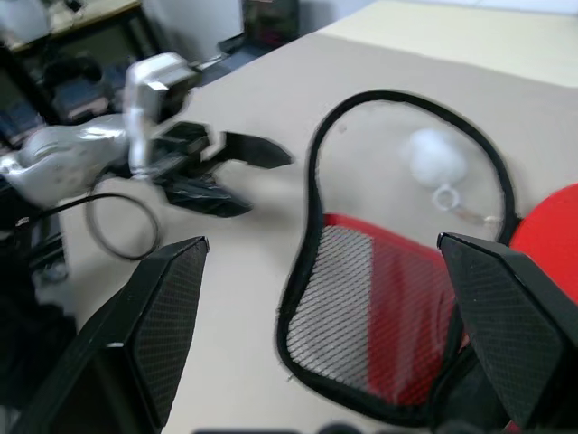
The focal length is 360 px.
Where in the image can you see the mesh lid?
(361, 306)

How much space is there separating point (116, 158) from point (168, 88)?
0.093 meters

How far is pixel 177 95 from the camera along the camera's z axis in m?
0.279

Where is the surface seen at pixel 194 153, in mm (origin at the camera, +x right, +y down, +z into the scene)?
(-75, -53, 297)

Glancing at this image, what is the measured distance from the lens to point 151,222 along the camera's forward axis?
39.3cm

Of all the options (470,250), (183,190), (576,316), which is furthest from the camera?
(183,190)

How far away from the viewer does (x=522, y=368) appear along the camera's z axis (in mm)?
68

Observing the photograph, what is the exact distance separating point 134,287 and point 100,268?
1.107ft

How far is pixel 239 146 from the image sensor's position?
326 millimetres

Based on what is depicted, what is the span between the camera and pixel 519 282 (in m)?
0.069

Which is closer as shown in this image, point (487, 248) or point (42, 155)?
point (487, 248)

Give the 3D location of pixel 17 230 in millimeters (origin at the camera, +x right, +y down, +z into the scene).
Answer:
(-236, 12, 312)

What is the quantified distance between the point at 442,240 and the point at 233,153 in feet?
0.840

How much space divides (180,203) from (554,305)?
0.247 metres

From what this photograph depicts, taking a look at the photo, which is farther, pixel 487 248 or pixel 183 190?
pixel 183 190

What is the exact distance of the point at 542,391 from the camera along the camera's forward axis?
0.063 metres

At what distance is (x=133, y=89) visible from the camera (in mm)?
265

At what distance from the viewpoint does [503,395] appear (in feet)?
0.241
